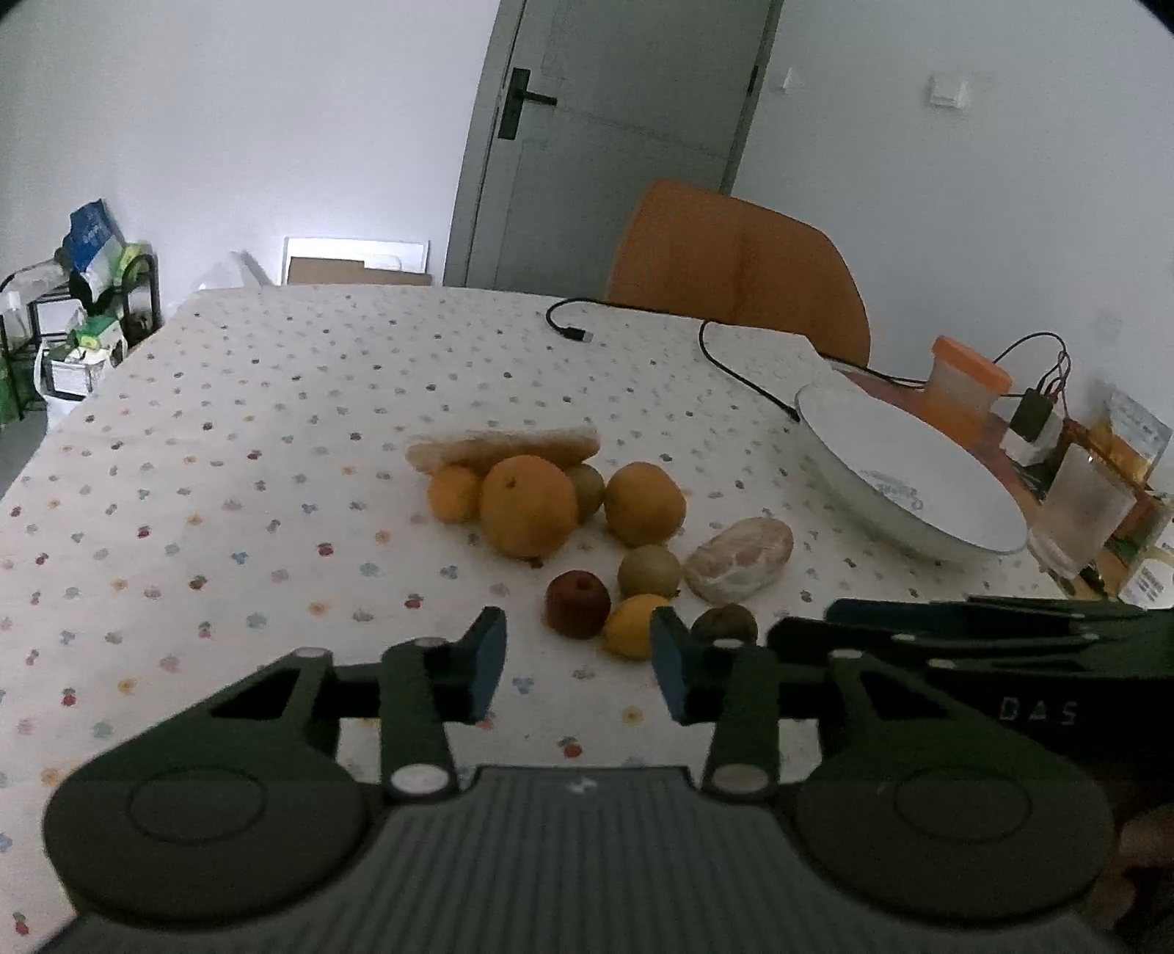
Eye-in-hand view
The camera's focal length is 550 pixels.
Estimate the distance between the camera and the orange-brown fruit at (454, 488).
22.7 centimetres
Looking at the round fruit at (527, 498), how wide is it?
3.9 centimetres
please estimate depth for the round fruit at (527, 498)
21.3 centimetres
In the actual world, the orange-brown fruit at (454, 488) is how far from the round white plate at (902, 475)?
34.6 centimetres
